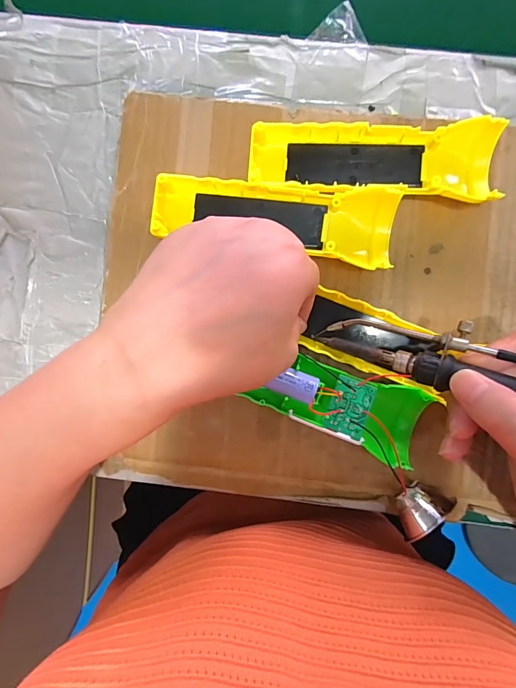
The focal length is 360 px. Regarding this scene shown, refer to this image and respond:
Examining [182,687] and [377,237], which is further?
[377,237]

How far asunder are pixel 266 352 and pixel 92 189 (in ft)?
0.67

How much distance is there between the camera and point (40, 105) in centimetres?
27.1

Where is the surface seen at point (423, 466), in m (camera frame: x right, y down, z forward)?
(0.118, 0.088, 0.260)

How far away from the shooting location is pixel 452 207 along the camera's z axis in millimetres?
257

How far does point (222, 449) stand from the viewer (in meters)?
0.27

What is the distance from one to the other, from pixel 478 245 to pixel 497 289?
3.4 centimetres

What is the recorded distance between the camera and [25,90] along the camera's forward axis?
0.27m

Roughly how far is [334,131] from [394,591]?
0.29m

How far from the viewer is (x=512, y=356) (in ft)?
0.63

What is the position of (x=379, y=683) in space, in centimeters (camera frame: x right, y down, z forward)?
(5.8, 16.2, 17.3)

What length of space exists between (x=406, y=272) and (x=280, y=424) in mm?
141

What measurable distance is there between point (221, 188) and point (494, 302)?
0.683 ft

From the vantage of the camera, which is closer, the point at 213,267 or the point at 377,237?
the point at 213,267

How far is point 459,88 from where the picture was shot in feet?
0.86

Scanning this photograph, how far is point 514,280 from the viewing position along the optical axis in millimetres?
257

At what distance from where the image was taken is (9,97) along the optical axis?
27.2 centimetres

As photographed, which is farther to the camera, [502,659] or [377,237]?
[377,237]

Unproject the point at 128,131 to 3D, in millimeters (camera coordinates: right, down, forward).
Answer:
(-95, -155, 264)

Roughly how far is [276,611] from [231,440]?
107 mm

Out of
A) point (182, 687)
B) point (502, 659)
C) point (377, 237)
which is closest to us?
point (182, 687)

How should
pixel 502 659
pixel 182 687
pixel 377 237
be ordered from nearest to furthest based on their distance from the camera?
pixel 182 687
pixel 502 659
pixel 377 237

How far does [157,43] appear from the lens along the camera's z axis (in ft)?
0.87
